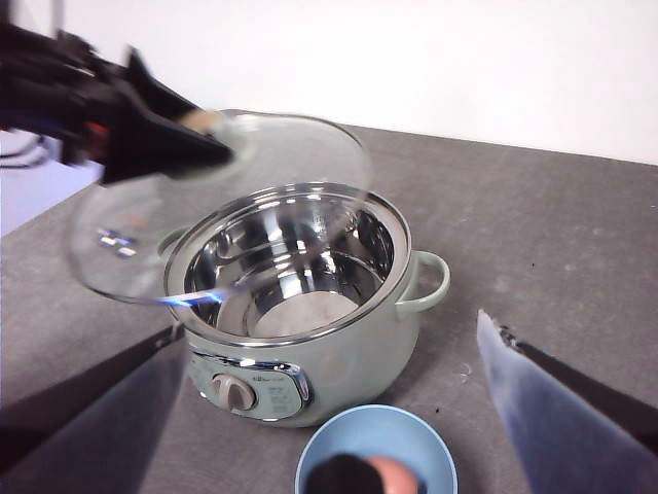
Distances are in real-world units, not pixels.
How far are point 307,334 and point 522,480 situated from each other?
0.283 m

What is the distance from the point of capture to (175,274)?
0.441m

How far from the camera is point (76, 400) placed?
0.221ft

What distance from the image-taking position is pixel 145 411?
0.275 feet

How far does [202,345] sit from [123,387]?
1.012ft

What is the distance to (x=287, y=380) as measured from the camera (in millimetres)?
364

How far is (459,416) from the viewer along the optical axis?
0.336 ft

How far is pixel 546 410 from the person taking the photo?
0.077 meters

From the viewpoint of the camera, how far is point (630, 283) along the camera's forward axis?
20.65 inches

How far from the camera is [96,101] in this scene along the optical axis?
305 mm

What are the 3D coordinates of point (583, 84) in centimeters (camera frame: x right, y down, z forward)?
(35.8, -23.4, 67.8)

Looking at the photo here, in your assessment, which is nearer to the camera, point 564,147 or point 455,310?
point 455,310

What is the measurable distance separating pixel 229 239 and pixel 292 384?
0.189 meters

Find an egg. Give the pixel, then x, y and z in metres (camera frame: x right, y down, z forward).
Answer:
(391,477), at (0.044, 0.190, 0.383)

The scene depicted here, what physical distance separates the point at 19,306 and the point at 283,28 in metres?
0.638

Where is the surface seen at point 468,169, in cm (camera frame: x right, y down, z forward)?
(21.2, -12.3, 75.1)

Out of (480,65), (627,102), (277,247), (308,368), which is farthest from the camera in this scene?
(480,65)

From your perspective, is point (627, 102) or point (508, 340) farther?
point (627, 102)
